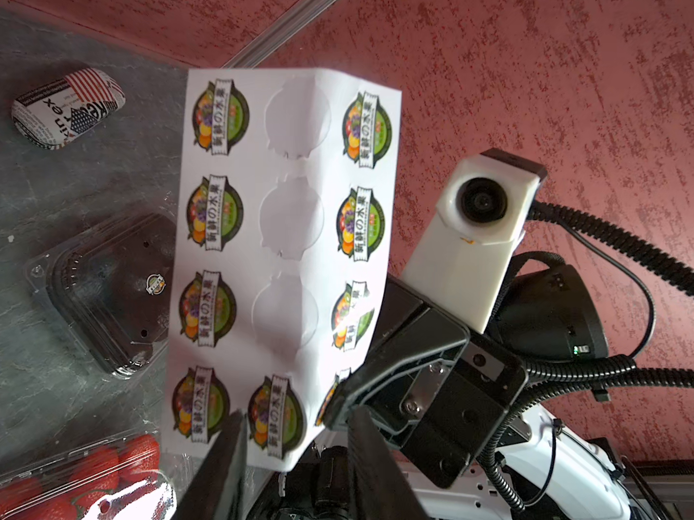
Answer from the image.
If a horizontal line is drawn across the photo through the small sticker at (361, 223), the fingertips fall below it.
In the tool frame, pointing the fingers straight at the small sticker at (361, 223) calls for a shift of 2 centimetres to the right and 5 centimetres up.
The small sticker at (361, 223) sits 10 centimetres from the camera.
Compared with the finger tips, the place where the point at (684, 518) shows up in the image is lower.
